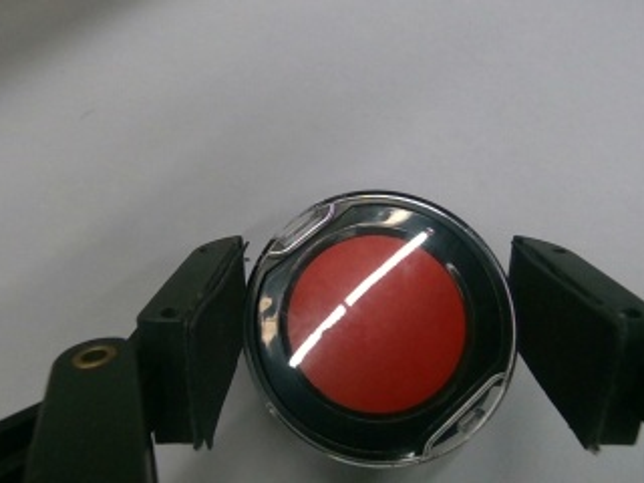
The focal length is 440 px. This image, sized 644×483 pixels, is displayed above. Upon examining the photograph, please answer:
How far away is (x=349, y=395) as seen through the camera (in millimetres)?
80

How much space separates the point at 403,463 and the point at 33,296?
0.108 meters

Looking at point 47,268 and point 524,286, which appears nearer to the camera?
point 524,286

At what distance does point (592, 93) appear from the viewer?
14.7 centimetres

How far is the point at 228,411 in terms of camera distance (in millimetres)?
109

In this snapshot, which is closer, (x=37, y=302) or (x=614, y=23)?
(x=37, y=302)

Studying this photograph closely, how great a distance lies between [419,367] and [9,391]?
0.343ft

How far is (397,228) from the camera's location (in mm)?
91

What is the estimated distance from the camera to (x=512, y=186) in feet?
0.438

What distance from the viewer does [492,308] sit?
8.5 centimetres

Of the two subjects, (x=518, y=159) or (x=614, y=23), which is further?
(x=614, y=23)

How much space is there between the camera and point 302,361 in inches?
3.24

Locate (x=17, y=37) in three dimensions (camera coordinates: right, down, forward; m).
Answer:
(-0.109, -0.073, 0.158)

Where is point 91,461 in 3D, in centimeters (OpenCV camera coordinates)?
(-2.4, 2.3, 4.6)

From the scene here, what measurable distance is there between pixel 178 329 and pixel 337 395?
32mm

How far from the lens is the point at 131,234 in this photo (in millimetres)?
129

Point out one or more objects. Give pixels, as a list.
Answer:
- clear glossy case (379, 327)

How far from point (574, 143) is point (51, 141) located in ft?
0.553
